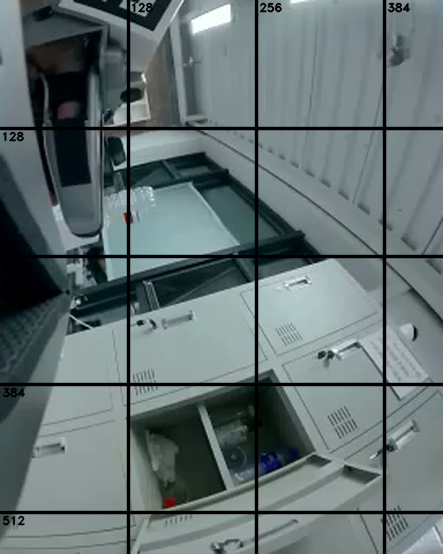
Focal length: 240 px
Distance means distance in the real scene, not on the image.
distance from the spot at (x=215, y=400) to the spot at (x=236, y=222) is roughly 2.30 metres
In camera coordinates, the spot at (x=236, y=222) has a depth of 2.75 metres.
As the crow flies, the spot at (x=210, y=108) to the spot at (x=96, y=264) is 3.36 metres.
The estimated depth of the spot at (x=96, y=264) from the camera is 2.22 metres.
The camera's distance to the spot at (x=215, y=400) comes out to 0.68 metres.
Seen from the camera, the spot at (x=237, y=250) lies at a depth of 2.23 metres.
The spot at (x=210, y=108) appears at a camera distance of 3.80 metres.
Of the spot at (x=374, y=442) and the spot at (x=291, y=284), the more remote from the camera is the spot at (x=291, y=284).
